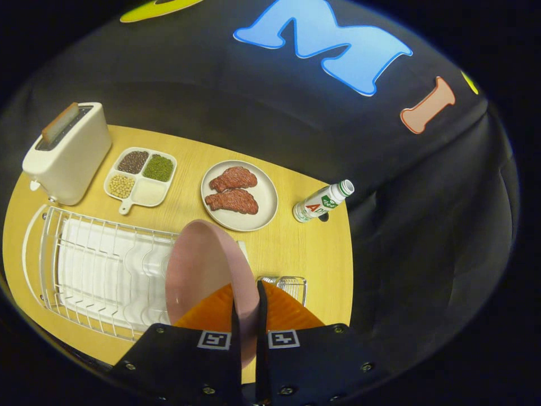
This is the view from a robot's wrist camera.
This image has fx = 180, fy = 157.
Prompt: What's the straight distance from the spot at (x=107, y=287) over to the spot at (x=247, y=136), in inches?
Response: The spot at (x=247, y=136) lies at a distance from the spot at (x=107, y=287) of about 22.5 inches.

Prompt: What distance separates the spot at (x=389, y=185) from the camera, in inches?
Response: The spot at (x=389, y=185) sits 30.6 inches from the camera.

Prompt: Is the spot at (x=107, y=287) at a shallower depth than the spot at (x=143, y=210)? Return a boolean.
Response: True

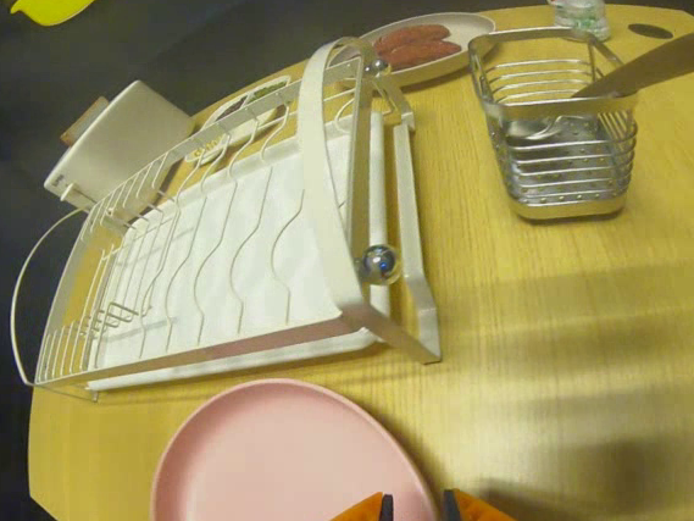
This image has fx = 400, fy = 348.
Prompt: What's the straight distance from the spot at (x=200, y=392) over to the spot at (x=384, y=444), in inches?
Response: The spot at (x=384, y=444) lies at a distance from the spot at (x=200, y=392) of about 7.1 inches.

Prompt: What distance separates the spot at (x=181, y=133) from the camera, in inches?
Response: The spot at (x=181, y=133) sits 22.7 inches from the camera.

Prompt: Is the spot at (x=447, y=334) at a shallower depth than the spot at (x=642, y=437)? Return a boolean.
Response: False

